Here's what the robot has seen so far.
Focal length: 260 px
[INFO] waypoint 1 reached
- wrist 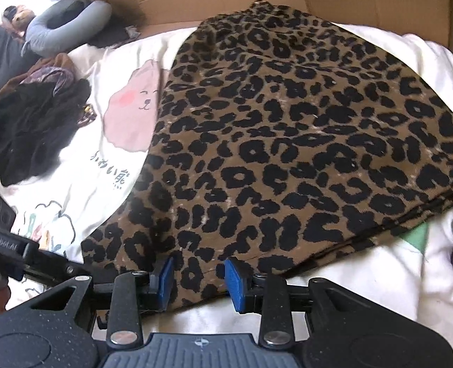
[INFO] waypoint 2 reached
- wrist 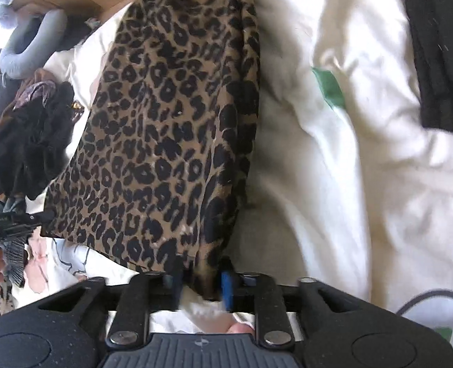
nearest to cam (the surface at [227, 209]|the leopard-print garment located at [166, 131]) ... The surface at [227, 209].
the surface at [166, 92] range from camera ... 24.3 cm.
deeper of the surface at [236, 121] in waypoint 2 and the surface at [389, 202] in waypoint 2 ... The surface at [236, 121] in waypoint 2.
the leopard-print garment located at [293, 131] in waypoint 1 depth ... 22.1 cm.
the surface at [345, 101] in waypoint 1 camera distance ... 21.3 cm.
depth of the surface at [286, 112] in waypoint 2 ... 18.2 cm.
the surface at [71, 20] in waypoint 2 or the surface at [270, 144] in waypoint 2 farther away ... The surface at [71, 20] in waypoint 2.
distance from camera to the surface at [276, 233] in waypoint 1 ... 17.7 cm.
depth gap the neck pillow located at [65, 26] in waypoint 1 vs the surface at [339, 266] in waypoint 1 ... 36.4 cm.
